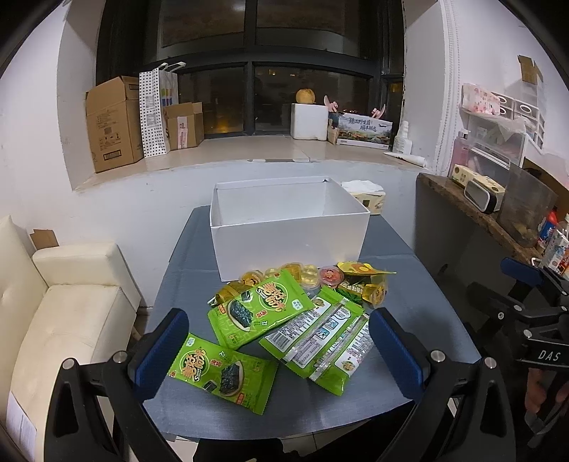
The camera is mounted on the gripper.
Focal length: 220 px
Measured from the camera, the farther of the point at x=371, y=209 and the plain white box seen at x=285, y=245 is the point at x=371, y=209.
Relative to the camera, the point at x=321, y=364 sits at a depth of 257 mm.
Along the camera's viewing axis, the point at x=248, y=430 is 191 mm out.
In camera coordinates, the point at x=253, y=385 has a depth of 234 mm.
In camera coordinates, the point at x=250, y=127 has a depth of 1030 mm.
